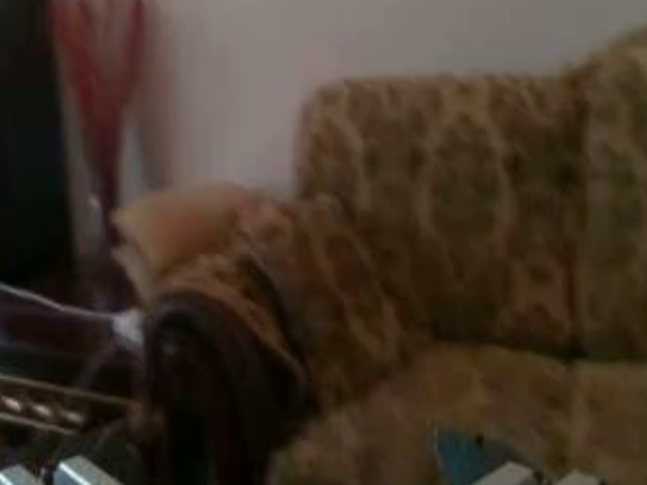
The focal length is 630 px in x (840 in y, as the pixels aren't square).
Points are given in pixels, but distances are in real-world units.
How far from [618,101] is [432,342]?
619mm

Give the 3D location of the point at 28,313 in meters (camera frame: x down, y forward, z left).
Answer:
(0.161, 1.825, 0.897)

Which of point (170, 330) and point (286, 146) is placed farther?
point (286, 146)

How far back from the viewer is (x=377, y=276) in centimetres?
165.2

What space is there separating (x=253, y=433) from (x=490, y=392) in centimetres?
51.7

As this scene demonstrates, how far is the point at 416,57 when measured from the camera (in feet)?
6.598

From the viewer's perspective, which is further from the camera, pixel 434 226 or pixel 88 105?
pixel 88 105

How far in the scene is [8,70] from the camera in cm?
226.2

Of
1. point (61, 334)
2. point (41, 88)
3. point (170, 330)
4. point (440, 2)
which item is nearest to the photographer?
point (170, 330)

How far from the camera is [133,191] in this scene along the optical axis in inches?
96.41

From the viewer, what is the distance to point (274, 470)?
1.274 meters

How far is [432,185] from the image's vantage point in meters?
1.722

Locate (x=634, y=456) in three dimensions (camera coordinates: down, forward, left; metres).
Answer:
(0.280, 1.179, -0.536)

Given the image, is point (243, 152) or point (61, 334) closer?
point (61, 334)

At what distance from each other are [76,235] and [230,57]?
36.97 inches

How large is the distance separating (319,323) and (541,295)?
587mm

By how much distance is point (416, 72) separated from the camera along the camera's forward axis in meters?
2.018

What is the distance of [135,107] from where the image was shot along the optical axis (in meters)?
2.403

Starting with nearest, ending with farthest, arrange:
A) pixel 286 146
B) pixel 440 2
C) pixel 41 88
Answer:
pixel 440 2 → pixel 286 146 → pixel 41 88

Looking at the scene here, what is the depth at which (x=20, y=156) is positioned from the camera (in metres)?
2.320

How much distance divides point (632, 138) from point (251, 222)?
2.977 ft

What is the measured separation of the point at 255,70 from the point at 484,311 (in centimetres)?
102.0

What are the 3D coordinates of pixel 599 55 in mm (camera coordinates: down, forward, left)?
(-377, 1784, -727)
